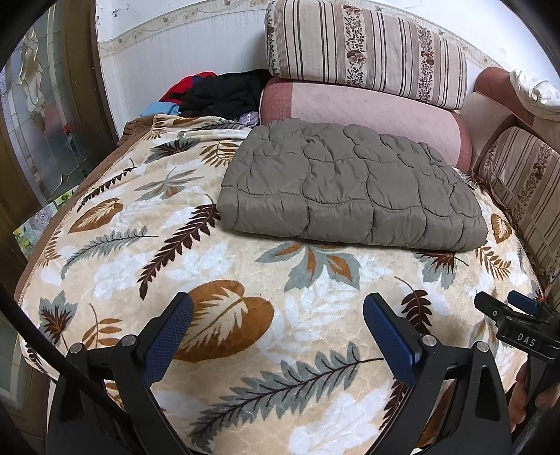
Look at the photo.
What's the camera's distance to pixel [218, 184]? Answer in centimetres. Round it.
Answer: 44 centimetres
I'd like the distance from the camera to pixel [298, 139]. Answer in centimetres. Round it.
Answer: 38 centimetres
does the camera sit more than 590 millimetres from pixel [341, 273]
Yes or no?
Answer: no
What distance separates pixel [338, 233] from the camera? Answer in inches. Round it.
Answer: 12 inches
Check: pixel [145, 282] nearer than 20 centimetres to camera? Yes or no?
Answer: no
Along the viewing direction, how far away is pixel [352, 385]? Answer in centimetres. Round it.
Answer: 20 centimetres
